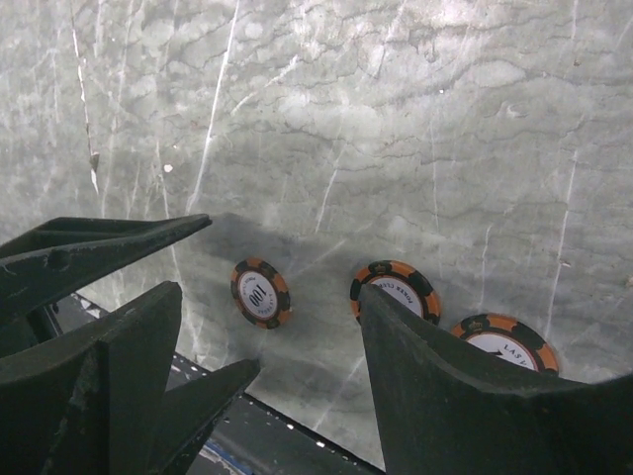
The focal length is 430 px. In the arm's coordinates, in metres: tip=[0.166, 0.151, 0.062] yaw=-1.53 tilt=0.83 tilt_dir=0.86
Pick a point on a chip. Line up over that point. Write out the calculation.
Chip: pixel (257, 284)
Spot straight below the gripper: (350, 244)
Offset right in the image ≈ -0.054 m
Offset up in the image ≈ -0.035 m
Image right, in the arm's axes = (cos(yaw), sin(yaw)) = (cos(-1.53), sin(-1.53)) = (0.041, -0.999)
Image up, in the arm's axes = (-sin(yaw), cos(yaw)) = (0.999, 0.041)
Move = offset right × image right + offset up × image up = -0.054 × (0.041, -0.999) + (-0.035) × (0.999, 0.041) = (-0.037, 0.053) m
Target = tip + move = (0.166, 0.151) + (-0.037, 0.053) = (0.129, 0.204) m
Length of the move = √((-0.037)² + 0.053²) = 0.065 m
Already lined up (within 0.02 m)? 0.065 ≥ 0.02, so no
